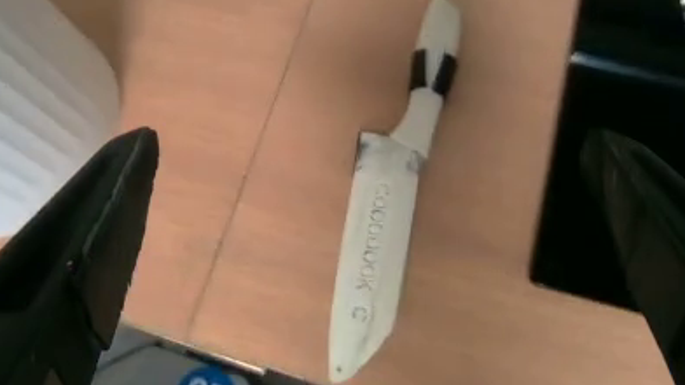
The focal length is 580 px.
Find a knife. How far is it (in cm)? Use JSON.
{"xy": [390, 154], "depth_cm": 40.5}
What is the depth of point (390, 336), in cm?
37.1
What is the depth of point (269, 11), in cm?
47.7
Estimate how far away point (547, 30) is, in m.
0.450
